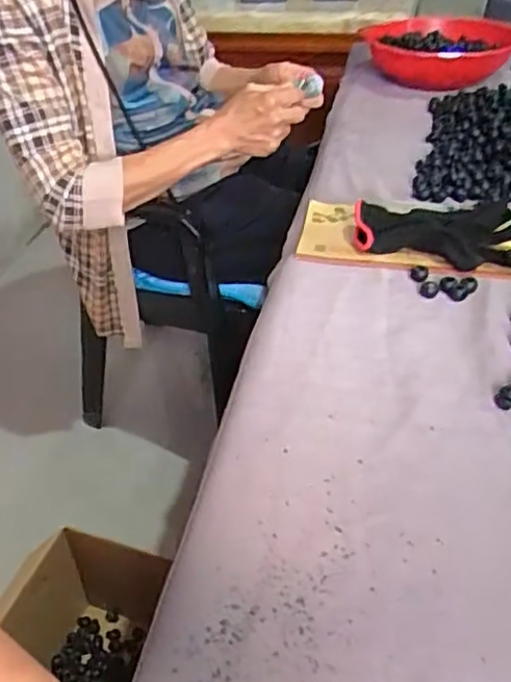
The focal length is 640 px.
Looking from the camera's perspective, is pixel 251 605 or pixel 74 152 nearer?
pixel 251 605

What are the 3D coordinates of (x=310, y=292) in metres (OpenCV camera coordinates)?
(0.050, -0.045, 0.601)

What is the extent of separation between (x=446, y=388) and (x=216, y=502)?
20.1 centimetres

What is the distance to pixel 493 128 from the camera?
88.1 centimetres

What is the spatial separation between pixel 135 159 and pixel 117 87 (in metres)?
0.121

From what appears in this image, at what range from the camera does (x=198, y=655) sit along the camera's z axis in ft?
1.089

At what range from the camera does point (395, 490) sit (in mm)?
422

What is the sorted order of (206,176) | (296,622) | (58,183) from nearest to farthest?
(296,622)
(58,183)
(206,176)

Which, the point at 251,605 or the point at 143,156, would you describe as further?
the point at 143,156

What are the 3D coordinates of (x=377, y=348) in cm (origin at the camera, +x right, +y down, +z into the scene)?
(10.0, 0.7, 54.0)

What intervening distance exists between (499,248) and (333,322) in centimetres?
20.3

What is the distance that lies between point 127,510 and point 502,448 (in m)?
0.853

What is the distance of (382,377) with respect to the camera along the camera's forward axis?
1.685ft

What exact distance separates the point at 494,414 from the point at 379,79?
844 millimetres

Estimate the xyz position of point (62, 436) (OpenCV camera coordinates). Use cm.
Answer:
(-36.9, 18.4, 119.8)

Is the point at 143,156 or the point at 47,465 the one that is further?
the point at 47,465

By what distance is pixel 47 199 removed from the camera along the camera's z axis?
2.559 feet

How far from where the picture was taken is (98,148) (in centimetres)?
85.3

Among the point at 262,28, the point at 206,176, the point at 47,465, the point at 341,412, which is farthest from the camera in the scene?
the point at 262,28

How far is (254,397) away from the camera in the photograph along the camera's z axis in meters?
0.494

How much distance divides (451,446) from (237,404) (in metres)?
0.155

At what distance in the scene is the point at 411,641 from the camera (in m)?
0.342

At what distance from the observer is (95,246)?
954 mm
